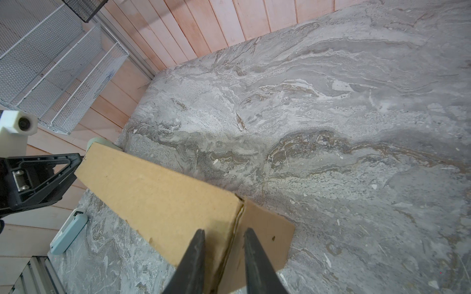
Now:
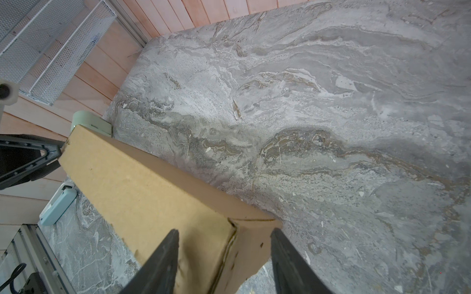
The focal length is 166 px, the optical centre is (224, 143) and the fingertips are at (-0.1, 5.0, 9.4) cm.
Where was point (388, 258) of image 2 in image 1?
[415, 251]
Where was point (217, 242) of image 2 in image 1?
[226, 216]
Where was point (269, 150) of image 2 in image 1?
[275, 155]
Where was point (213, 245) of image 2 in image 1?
[223, 219]
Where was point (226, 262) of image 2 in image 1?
[236, 236]
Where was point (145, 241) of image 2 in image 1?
[159, 228]
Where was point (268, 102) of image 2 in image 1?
[270, 111]
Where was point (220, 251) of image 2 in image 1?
[230, 223]
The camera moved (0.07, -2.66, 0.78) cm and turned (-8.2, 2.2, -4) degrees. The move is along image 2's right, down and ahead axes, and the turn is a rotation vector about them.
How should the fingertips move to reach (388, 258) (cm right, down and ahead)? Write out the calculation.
Match in image 1: (415, 251)
Lens distortion: small
Corrected for the turn = (415, 251) rotated by (8.2, -2.2, 4) degrees = (381, 227)
Disparity in y = 227 - 258 = -31 px
Pixels from centre = 227 - 143 = 84 px
Depth = (focal length × move down - pixels from centre × move ahead) / disparity = (166 × (-2.66) - 84 × 0.78) / (-31) = (-441.56 - 65.52) / (-31) = -507.08 / (-31) = 16.4 cm
Right of the camera ≈ 16.3 cm
Down from the camera ≈ 10.7 cm
Offset = (right, down, depth) - fingertips = (16.3, 10.7, 16.4) - (-0.1, 5.0, 9.4) = (16.4, 5.7, 7.0) cm
Between the fingers? no
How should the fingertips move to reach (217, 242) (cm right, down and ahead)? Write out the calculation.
Match in image 1: (226, 216)
Lens distortion: small
Corrected for the turn = (226, 216) rotated by (8.2, -2.2, 4) degrees = (216, 189)
Disparity in y = 189 - 242 = -53 px
Pixels from centre = 189 - 143 = 46 px
Depth = (focal length × move down - pixels from centre × move ahead) / disparity = (166 × (-2.66) - 46 × 0.78) / (-53) = (-441.56 - 35.88) / (-53) = -477.44 / (-53) = 9.0 cm
Right of the camera ≈ -0.4 cm
Down from the camera ≈ 5.1 cm
Offset = (right, down, depth) - fingertips = (-0.4, 5.1, 9.0) - (-0.1, 5.0, 9.4) = (-0.3, 0.1, -0.4) cm
Between the fingers? yes
